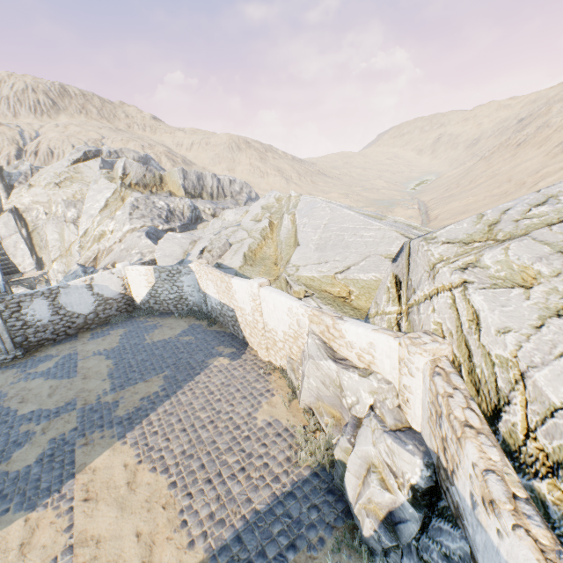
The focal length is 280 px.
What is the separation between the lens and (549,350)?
436cm

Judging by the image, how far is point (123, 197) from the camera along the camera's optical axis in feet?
111

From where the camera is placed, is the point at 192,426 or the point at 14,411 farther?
the point at 14,411

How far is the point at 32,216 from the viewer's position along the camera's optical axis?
125 ft

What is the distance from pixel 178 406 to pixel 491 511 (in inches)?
337

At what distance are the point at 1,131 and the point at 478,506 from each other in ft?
331

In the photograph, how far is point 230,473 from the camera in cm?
674

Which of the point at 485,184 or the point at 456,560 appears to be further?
the point at 485,184

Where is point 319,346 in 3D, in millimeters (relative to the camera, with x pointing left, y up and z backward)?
(-1027, -1736, -7559)

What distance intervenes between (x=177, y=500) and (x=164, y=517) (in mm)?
381

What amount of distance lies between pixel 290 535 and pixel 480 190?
6135cm

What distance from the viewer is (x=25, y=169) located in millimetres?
40156

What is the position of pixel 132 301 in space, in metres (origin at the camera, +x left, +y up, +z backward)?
(9.65, -1.28, -18.22)

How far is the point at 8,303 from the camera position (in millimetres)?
13789

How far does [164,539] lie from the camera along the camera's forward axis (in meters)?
5.56

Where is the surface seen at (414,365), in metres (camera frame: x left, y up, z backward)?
(-2.50, -1.57, -5.27)

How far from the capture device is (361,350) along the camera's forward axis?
6695 mm

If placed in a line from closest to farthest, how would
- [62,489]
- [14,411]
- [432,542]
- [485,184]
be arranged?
[432,542], [62,489], [14,411], [485,184]

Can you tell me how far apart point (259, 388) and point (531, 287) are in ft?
25.7

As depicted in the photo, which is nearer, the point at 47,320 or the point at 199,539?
the point at 199,539

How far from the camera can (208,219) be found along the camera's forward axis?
33.6 meters

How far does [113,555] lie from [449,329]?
8.01m

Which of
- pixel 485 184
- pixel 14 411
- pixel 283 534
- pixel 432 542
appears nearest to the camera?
pixel 432 542
